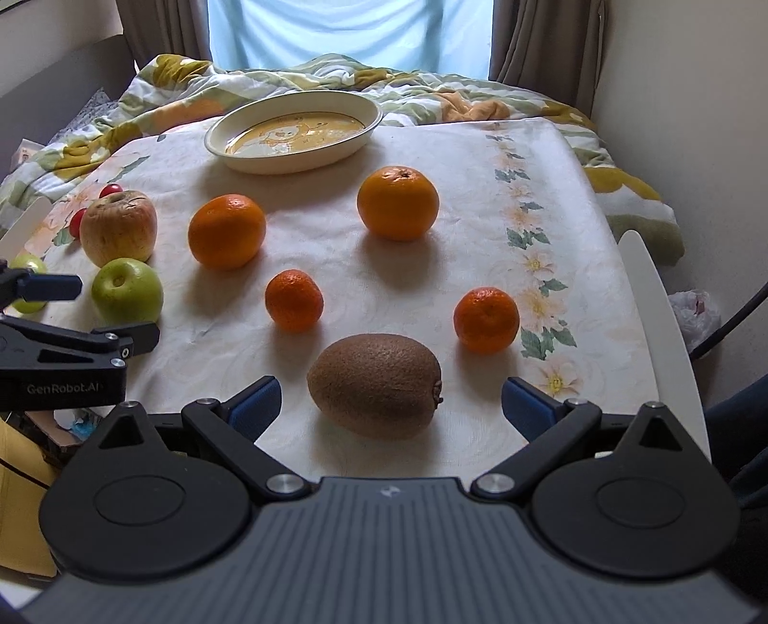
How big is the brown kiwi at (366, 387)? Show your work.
True size ≈ 6.0 cm
Edges: (308, 387), (441, 387)
Apparent size = 441 - 308 = 133 px
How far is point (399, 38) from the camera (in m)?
1.231
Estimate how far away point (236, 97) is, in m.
0.844
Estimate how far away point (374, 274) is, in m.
0.233
